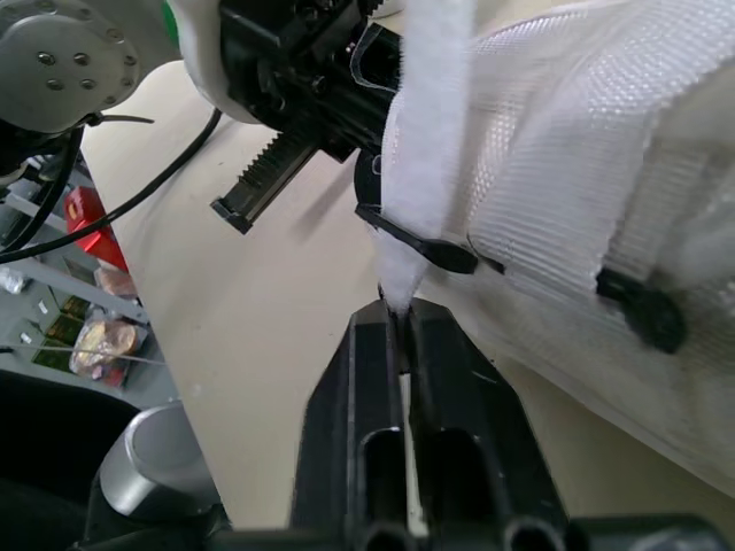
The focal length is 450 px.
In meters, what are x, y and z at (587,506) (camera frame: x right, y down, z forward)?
(0.052, 0.054, 0.105)

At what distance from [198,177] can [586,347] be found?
0.249 metres

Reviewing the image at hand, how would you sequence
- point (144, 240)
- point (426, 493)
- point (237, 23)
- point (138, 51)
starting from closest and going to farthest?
point (426, 493), point (237, 23), point (138, 51), point (144, 240)

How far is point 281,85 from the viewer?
0.142 meters

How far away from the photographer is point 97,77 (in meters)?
0.174

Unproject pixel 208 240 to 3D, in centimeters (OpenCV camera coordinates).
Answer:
(-8.4, -2.0, 23.6)

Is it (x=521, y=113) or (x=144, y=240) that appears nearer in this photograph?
(x=521, y=113)

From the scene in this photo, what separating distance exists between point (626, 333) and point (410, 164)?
4.2 cm

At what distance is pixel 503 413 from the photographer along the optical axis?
0.066m

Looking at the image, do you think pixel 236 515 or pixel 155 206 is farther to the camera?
pixel 155 206

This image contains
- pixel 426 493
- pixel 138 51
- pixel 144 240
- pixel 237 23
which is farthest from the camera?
pixel 144 240

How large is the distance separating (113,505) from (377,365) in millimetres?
331

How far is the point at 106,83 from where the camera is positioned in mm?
177

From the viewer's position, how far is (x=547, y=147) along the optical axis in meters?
0.067

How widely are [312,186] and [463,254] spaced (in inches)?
5.75

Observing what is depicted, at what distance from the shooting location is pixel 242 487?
0.160m

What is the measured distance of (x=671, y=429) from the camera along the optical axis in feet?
0.240

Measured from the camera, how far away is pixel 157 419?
0.345 meters

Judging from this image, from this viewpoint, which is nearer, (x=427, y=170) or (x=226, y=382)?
(x=427, y=170)

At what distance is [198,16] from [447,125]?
9.9cm

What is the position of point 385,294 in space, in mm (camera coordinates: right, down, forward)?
(3, 3, 90)

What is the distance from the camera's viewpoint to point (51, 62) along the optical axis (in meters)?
0.160

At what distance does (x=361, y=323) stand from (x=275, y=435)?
9.8 centimetres
